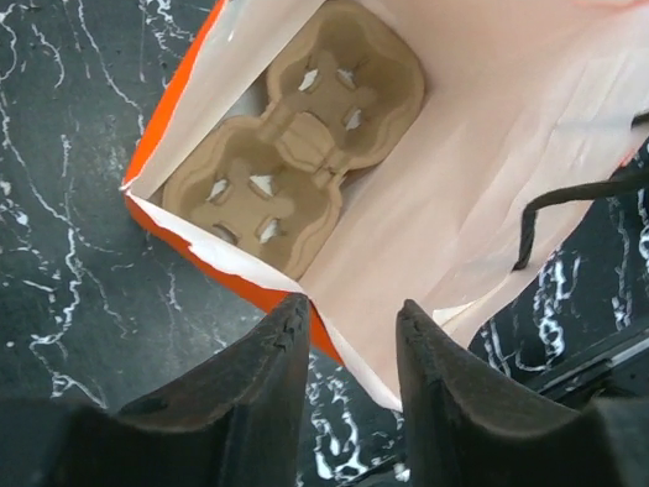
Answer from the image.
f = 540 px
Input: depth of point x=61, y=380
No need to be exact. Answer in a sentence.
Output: The depth is 37 cm.
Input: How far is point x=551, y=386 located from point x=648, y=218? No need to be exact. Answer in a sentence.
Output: They're about 21 cm apart.
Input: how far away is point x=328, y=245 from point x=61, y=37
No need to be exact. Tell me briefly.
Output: Around 22 cm, point to point.
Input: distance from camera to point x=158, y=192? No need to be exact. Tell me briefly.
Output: About 33 cm.
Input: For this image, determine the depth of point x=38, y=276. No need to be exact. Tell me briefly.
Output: Maybe 36 cm.
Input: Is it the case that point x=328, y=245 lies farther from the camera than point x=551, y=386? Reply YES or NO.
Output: NO
